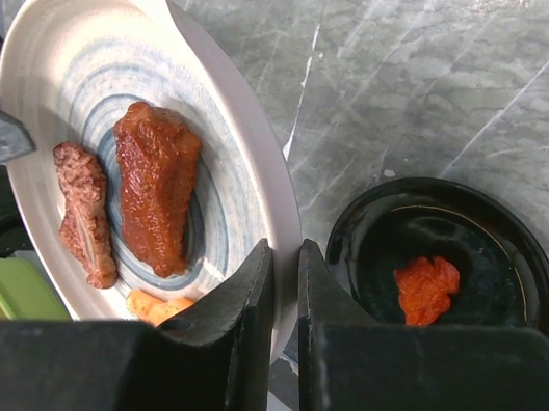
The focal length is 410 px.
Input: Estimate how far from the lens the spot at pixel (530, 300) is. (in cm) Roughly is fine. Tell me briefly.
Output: It's roughly 22cm from the lens.
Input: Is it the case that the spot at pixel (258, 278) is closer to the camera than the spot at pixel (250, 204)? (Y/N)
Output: Y
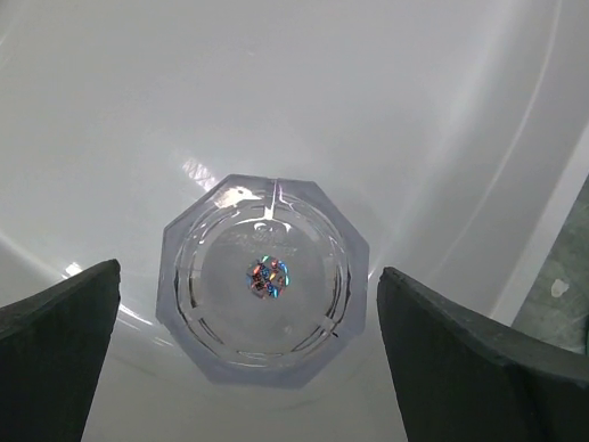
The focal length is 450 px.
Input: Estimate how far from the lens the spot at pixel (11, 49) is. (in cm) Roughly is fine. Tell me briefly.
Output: It's roughly 21cm from the lens.
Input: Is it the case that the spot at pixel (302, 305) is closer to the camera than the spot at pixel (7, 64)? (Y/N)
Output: Y
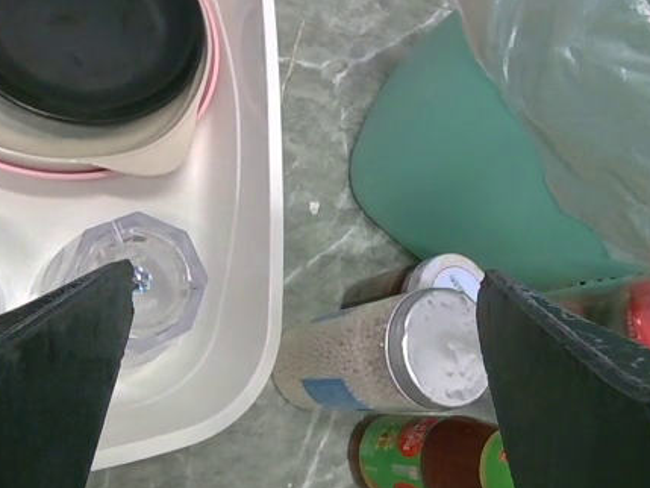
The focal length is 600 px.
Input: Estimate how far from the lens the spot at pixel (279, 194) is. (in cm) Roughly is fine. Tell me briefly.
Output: It's roughly 34cm from the lens.
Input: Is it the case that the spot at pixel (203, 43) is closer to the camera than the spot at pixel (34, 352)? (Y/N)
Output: N
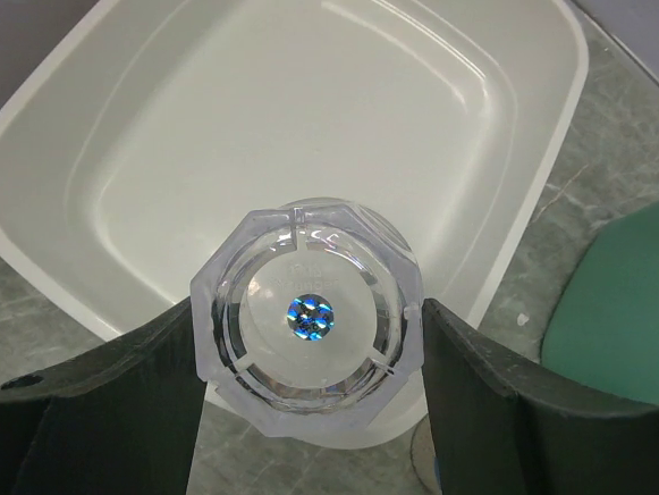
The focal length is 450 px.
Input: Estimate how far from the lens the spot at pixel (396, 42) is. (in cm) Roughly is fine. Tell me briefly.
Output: It's roughly 38cm from the lens.
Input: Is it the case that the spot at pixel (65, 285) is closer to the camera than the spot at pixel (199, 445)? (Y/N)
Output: Y
